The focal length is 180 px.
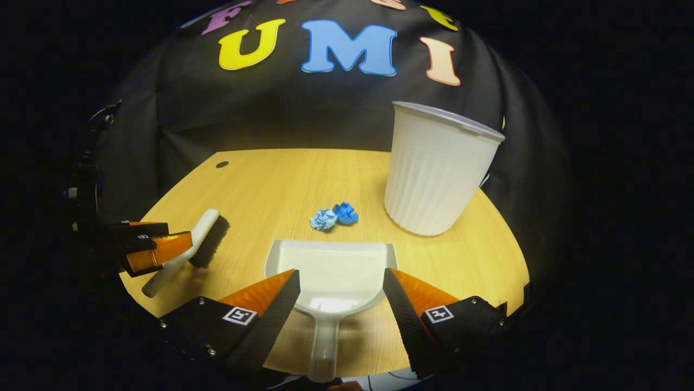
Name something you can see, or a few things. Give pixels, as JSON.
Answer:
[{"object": "broom", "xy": [205, 228]}, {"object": "dustpan", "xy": [333, 274]}, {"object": "bench", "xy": [282, 179]}]

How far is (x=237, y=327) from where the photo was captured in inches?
2.08

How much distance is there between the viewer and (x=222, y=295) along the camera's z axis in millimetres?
194

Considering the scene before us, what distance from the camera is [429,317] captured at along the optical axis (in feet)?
0.214

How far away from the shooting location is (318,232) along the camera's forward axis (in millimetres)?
318

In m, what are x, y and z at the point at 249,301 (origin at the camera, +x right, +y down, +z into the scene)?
(-0.058, 0.062, 0.087)

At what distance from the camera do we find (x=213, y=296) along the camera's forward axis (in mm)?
188

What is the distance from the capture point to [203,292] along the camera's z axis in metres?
0.187

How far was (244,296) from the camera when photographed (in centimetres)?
9.1

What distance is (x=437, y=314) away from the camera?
0.067 meters
